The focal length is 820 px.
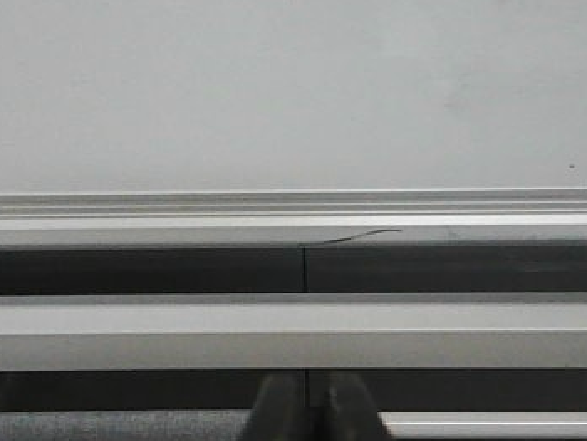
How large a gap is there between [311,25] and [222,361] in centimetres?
12.9

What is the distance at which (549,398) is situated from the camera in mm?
317

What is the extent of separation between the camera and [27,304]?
292 mm

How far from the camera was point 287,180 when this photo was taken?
0.25m

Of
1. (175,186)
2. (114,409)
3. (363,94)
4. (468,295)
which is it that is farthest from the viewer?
(114,409)

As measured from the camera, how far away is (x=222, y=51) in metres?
0.23

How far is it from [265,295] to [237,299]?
0.01 meters

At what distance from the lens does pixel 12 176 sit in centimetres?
25.3

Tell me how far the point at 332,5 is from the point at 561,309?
0.14m

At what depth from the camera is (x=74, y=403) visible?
0.32 metres

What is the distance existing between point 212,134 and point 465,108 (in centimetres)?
7.4

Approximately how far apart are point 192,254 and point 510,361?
0.12 metres

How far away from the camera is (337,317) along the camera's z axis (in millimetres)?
286

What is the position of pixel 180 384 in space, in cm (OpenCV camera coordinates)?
(-4.3, 6.2, 31.6)

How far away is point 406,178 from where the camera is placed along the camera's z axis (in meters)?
0.25

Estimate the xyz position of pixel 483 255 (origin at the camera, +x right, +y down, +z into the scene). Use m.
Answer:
(0.061, 0.011, 0.266)

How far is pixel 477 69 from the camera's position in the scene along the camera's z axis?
22.6cm

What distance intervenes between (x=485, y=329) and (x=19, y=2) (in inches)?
7.05

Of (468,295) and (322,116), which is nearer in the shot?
(322,116)

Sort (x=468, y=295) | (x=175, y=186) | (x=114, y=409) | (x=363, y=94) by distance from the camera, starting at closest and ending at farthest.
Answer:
(x=363, y=94) < (x=175, y=186) < (x=468, y=295) < (x=114, y=409)

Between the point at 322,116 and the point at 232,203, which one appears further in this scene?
the point at 232,203

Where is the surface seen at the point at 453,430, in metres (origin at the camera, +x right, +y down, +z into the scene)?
(0.063, 0.082, 0.325)
